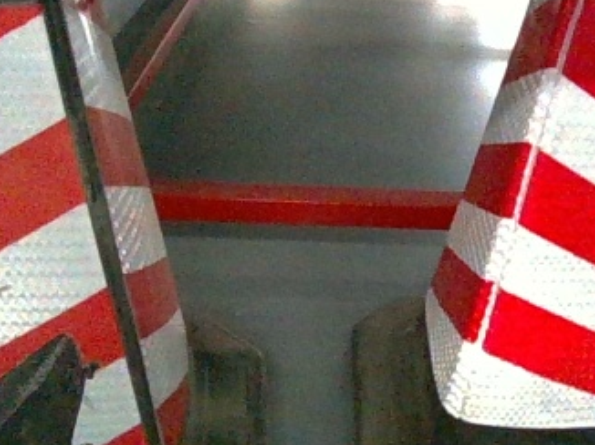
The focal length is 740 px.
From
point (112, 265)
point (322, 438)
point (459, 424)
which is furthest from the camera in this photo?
point (322, 438)

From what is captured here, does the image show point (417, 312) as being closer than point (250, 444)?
No

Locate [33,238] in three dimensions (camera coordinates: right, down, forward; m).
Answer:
(-0.181, 0.011, 0.515)

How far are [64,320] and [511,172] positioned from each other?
36.4 cm

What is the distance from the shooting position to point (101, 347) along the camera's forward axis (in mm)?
559

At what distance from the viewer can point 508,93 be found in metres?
0.62

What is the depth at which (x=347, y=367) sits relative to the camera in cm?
89.2

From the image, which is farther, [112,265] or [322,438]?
[322,438]

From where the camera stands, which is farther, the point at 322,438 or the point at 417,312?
the point at 417,312

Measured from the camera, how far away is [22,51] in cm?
46.3

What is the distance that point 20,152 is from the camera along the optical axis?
0.49 m

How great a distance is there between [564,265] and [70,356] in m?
0.57

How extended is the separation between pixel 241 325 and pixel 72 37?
0.55 metres

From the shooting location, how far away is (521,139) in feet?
1.90

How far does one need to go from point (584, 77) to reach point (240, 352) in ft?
1.59

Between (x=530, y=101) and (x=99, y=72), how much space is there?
32.8cm

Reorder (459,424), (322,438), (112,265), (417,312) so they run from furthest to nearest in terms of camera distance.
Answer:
(417,312) → (322,438) → (459,424) → (112,265)

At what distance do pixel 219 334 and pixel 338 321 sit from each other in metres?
0.18

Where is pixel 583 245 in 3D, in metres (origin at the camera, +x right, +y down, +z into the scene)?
(0.239, 0.019, 0.598)

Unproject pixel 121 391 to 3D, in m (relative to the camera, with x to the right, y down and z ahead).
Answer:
(-0.136, 0.132, 0.583)

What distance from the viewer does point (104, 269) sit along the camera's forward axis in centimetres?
52.9

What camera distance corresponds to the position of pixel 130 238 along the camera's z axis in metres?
0.56

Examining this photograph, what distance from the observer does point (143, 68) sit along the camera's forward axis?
136.9 cm
